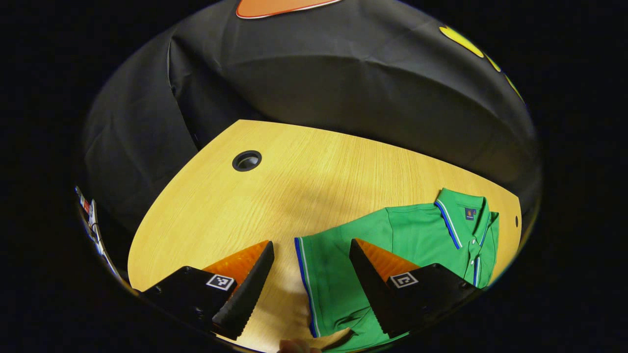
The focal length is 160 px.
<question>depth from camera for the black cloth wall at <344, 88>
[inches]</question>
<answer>9.1 in</answer>
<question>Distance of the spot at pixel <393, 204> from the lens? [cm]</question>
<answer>18.9 cm</answer>
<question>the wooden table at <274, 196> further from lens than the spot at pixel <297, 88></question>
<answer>nope</answer>
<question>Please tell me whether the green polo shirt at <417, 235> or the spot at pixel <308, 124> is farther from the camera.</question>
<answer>the spot at pixel <308, 124></answer>
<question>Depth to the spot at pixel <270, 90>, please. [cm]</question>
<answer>27.2 cm</answer>
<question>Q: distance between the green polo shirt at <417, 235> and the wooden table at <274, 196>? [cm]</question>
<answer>19.1 cm</answer>
